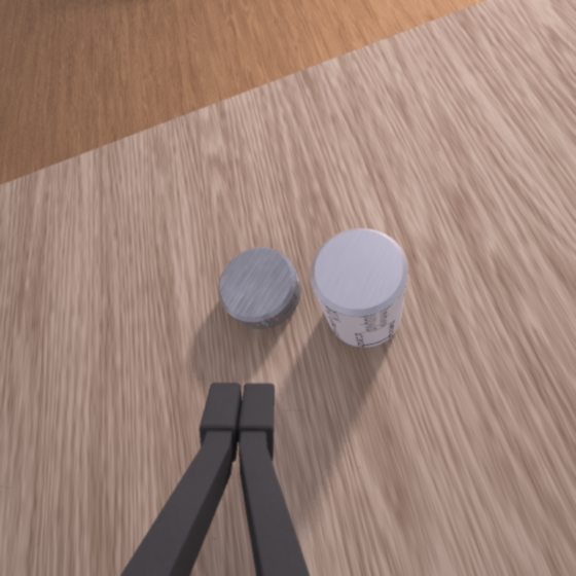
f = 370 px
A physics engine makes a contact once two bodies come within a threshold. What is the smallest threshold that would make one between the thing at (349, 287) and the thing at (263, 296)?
Approx. 3 cm
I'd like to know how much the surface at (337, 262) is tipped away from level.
Approx. 0°
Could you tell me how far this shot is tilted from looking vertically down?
Approx. 26°
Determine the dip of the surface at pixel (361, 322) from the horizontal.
Approx. 90°
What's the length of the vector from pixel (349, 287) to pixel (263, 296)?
Approx. 12 cm
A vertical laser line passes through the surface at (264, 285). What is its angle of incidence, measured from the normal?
Approx. 0°
